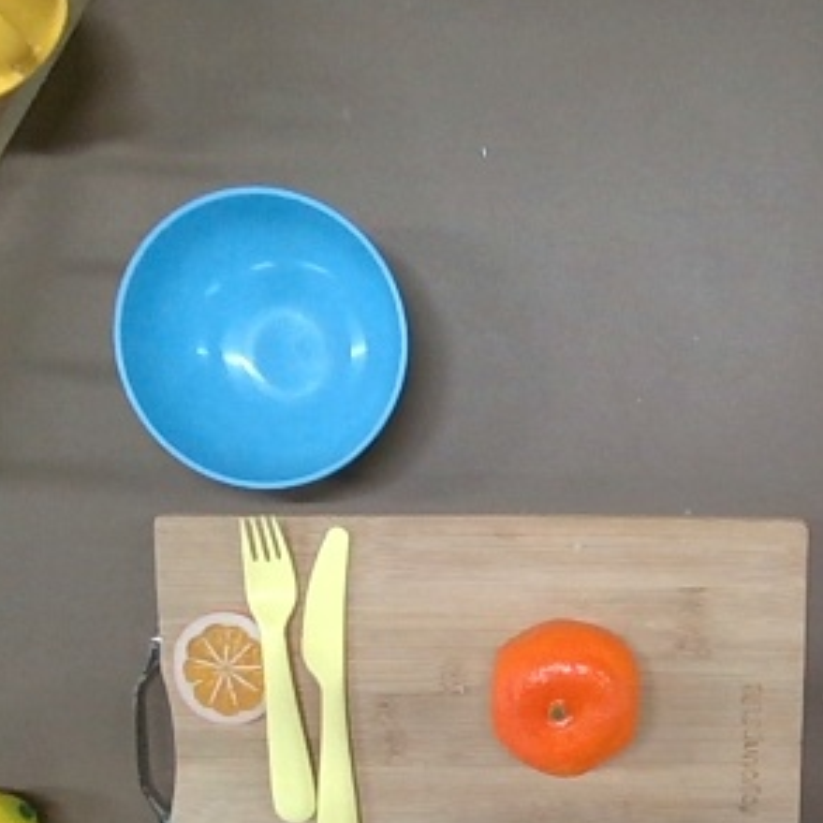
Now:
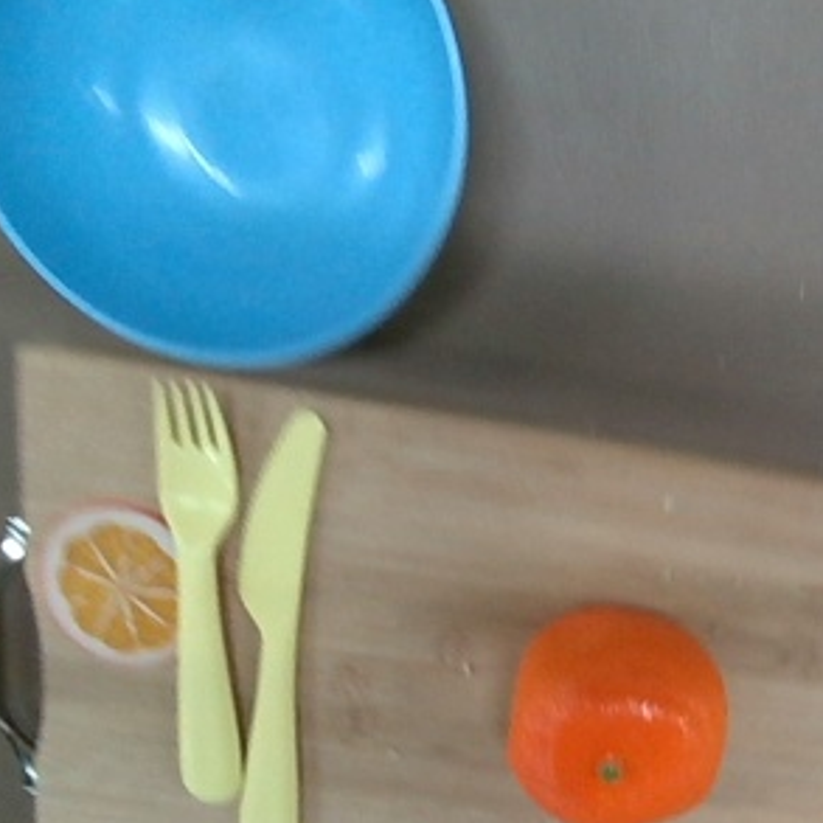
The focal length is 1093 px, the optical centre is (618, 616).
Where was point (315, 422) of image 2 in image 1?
[342, 533]
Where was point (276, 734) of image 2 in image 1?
[337, 761]
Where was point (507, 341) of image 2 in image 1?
[458, 464]
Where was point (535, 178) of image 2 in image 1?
[460, 362]
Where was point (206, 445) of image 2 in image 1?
[274, 559]
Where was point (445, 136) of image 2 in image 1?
[396, 337]
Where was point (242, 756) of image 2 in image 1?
[315, 783]
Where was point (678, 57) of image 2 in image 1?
[533, 278]
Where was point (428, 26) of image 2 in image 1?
[379, 280]
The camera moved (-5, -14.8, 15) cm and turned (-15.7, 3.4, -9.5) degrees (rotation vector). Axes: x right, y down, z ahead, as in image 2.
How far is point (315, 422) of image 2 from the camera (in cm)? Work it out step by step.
In image 1: (342, 533)
Lens distortion: small
With the camera's turn undone = (342, 533) rotated by (15.7, -3.4, 9.5) degrees = (296, 159)
Shift in y = 159 - 422 = -263 px
Pixels from centre = 159 - 616 = -457 px
Depth = (focal length * move down - pixels from centre * move ahead) / shift = (1093 * (-14.8) - (-457) * 15) / (-263) = (-16176.4 - (-6855)) / (-263) = -9321.4 / (-263) = 35.4 cm
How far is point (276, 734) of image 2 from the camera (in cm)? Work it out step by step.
In image 1: (337, 761)
Lens distortion: small
With the camera's turn undone = (337, 761) rotated by (15.7, -3.4, 9.5) degrees = (269, 405)
Shift in y = 405 - 734 = -329 px
Pixels from centre = 405 - 616 = -211 px
Depth = (focal length * move down - pixels from centre * move ahead) / shift = (1093 * (-14.8) - (-211) * 15) / (-329) = (-16176.4 - (-3165)) / (-329) = -13011.4 / (-329) = 39.5 cm
